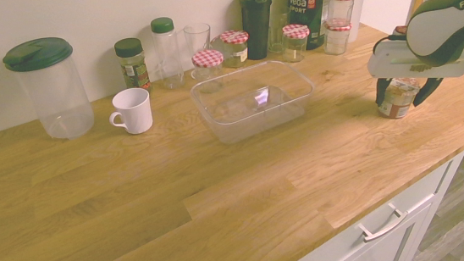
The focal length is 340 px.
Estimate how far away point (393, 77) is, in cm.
70.1
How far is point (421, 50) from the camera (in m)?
0.501
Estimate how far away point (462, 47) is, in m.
0.460
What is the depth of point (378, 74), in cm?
68.6
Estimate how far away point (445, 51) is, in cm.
47.2
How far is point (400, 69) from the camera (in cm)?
67.6
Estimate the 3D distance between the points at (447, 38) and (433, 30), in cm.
2.3
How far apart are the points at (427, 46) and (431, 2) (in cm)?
6.4
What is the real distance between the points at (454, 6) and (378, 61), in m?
0.218
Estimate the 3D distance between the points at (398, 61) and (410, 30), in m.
0.161
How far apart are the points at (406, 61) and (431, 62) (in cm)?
16.9
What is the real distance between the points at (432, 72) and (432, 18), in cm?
24.4
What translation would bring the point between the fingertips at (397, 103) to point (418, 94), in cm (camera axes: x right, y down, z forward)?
4.1, -2.1, -1.5
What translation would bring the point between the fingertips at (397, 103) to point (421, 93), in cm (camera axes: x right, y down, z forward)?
4.1, -2.3, -2.5
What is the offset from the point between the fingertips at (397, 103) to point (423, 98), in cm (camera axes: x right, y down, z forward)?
4.5, -1.1, -2.9
